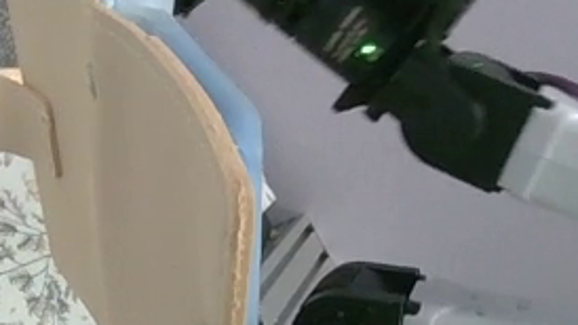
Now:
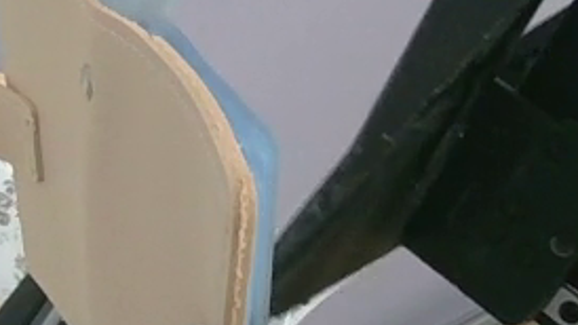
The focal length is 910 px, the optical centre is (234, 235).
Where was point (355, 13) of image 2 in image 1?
[569, 55]
